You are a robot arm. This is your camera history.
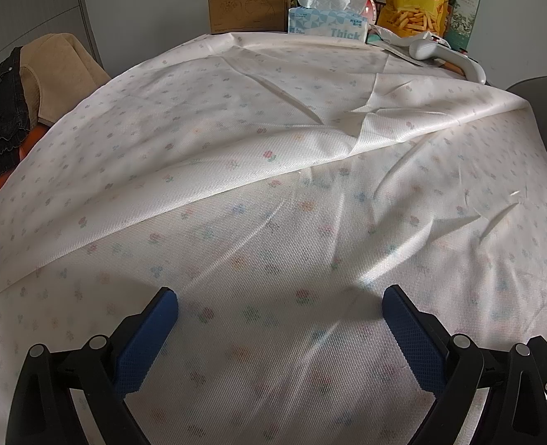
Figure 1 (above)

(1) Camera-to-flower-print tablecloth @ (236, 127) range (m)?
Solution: 0.190 m
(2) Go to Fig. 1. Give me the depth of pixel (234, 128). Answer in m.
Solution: 0.191 m
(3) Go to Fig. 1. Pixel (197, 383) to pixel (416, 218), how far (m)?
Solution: 0.149 m
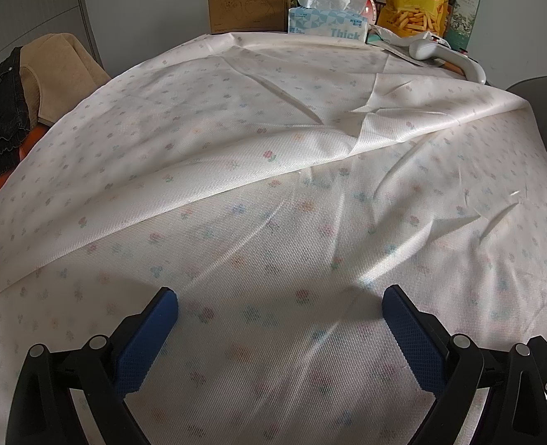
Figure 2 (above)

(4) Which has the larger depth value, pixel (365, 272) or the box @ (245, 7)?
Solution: the box @ (245, 7)
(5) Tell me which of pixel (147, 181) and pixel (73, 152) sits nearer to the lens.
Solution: pixel (147, 181)
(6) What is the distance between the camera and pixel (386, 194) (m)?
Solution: 0.149 m
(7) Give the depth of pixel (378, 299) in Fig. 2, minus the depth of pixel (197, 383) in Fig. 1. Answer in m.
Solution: 0.021 m
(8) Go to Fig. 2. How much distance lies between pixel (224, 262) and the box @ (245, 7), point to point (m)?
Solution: 0.500 m
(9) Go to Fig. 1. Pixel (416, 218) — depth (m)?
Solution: 0.138 m
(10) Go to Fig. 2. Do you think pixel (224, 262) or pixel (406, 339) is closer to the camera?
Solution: pixel (406, 339)
